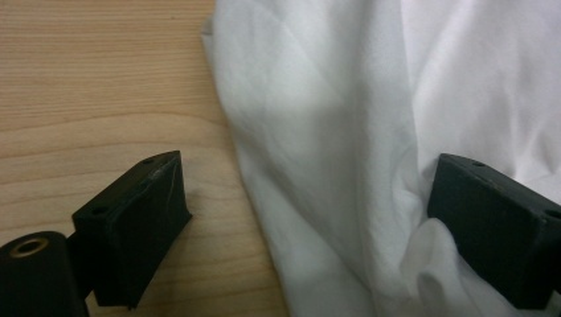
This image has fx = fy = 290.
the spot at (478, 173) depth from viewpoint: 7.7 centimetres
depth of the spot at (274, 296): 8.6 centimetres
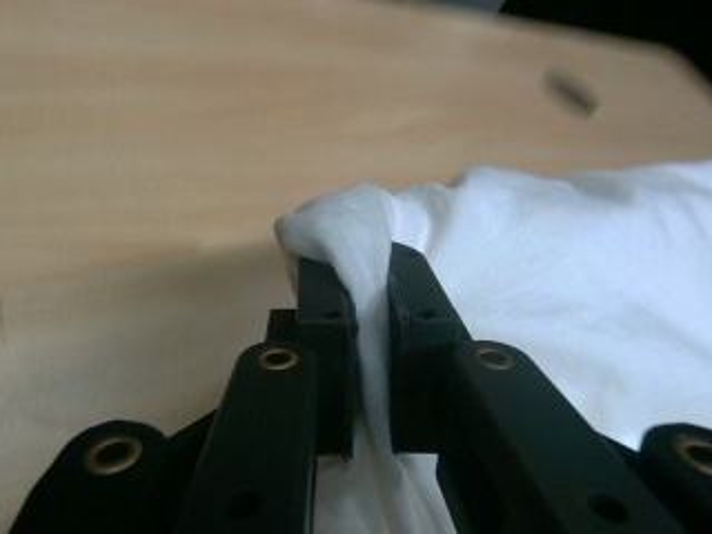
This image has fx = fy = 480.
the spot at (38, 221) depth from viewpoint: 14.9 centimetres
depth of the spot at (544, 58): 39.8 centimetres
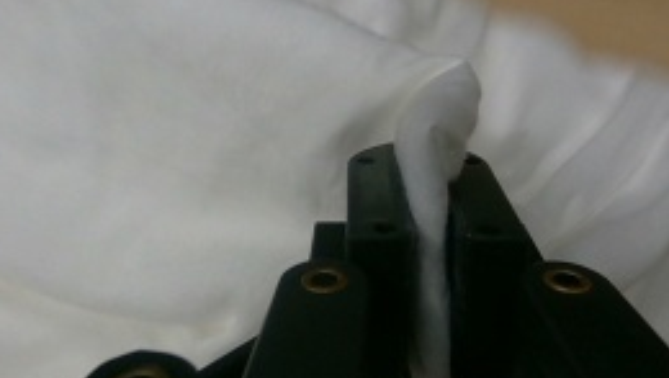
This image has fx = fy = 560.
the spot at (528, 16) depth from viewpoint: 19.7 centimetres
depth of the spot at (27, 286): 15.8 centimetres
